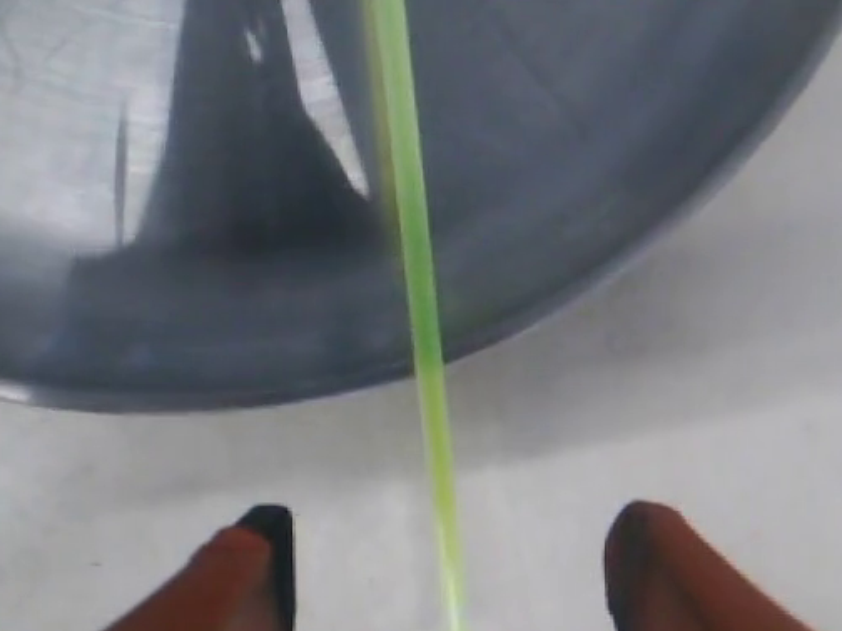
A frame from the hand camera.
Tell me whether the jaws would still fall short of the stick near (x=411, y=249) once pushed 10 centimetres along their axis. No.
What lateral correction lines the TCP up with the plate near (x=687, y=149)? Right by 4.4 centimetres.
Tell me whether the jaws would still fall short of the plate near (x=687, y=149) once pushed 15 centimetres along their axis. No.
sideways move needed to align with the stick near (x=411, y=249)? Left by 0.9 centimetres.
